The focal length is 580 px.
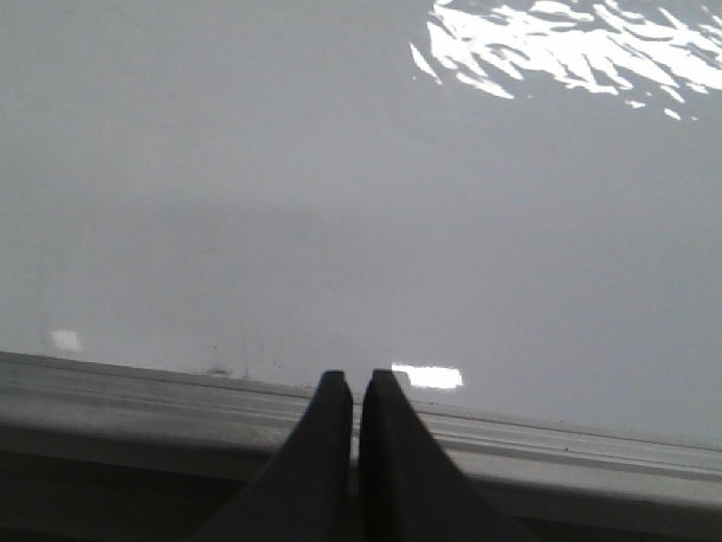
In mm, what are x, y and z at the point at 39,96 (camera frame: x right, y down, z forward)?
(-100, -55, 182)

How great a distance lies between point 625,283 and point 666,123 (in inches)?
2.02

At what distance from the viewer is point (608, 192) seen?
0.587ft

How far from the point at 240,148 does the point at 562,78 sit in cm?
10.3

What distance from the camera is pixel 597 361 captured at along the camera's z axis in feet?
0.577

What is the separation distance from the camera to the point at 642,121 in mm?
180

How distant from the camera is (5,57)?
7.18 inches

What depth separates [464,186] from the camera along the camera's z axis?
179 mm

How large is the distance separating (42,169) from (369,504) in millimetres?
148

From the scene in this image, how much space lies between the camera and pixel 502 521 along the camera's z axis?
70 millimetres

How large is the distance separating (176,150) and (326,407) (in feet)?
0.380

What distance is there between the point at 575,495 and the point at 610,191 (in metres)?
0.089

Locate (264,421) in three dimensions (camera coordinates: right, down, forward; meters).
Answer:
(-0.027, 0.043, 0.169)

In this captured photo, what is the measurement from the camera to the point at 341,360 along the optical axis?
17.7cm

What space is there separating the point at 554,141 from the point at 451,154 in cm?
3.2

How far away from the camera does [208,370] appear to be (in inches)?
6.94

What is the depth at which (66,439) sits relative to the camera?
16.2 cm

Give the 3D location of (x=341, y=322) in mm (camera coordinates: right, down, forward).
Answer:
(-6, 16, 177)
